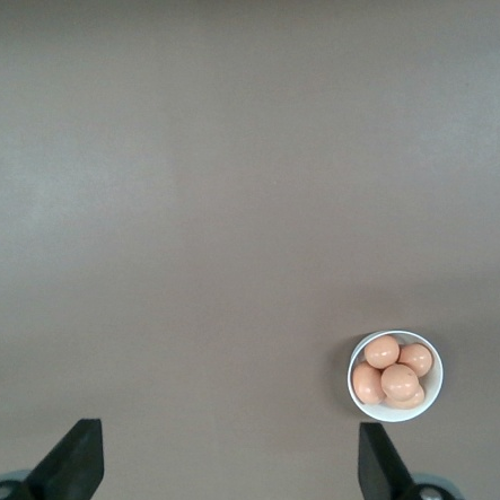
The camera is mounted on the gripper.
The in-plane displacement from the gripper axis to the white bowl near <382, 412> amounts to 163 mm right and 159 mm down.
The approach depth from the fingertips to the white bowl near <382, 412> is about 364 mm.
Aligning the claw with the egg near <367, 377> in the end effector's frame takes 142 mm right and 113 mm down.
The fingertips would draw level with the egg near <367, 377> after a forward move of 363 mm.
